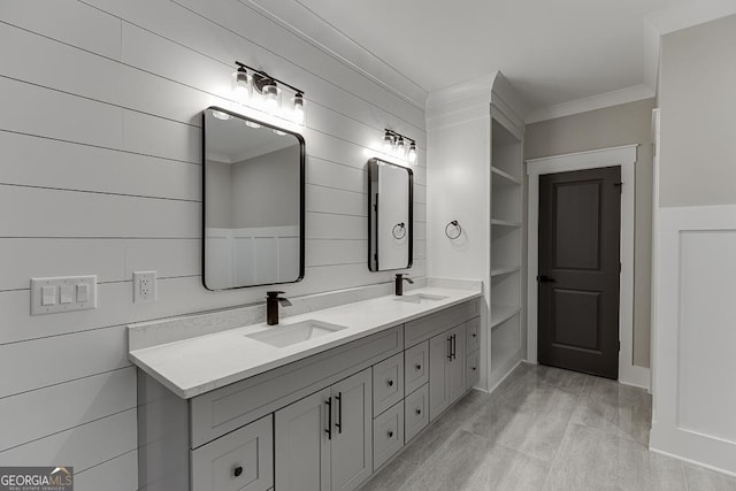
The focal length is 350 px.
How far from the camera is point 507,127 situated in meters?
3.22

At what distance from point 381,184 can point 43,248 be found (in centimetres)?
200

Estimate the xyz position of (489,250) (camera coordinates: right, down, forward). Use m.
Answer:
(1.02, 0.04, 2.93)

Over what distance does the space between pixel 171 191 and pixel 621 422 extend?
3195 mm

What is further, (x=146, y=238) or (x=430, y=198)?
(x=430, y=198)

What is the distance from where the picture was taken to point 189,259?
158 centimetres

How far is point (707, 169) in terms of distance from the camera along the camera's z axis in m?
1.99

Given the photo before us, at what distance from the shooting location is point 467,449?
217cm

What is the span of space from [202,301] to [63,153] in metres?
0.78

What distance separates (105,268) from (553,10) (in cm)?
267

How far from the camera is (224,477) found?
117 cm

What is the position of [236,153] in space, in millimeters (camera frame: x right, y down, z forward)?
(-661, -462, 1745)

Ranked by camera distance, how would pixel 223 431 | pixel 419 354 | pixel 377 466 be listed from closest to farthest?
pixel 223 431 → pixel 377 466 → pixel 419 354

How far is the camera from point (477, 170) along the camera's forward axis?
298cm

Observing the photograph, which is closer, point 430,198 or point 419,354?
point 419,354

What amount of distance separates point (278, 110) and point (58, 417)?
1656 millimetres

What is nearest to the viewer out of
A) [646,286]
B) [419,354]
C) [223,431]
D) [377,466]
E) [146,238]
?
[223,431]

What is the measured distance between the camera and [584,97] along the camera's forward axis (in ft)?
10.6

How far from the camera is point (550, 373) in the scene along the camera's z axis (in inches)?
133

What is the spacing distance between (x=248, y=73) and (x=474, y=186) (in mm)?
1989

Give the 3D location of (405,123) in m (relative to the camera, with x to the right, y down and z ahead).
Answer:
(0.32, -1.06, 3.02)

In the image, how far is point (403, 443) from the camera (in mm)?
2039

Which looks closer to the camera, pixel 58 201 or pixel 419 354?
pixel 58 201
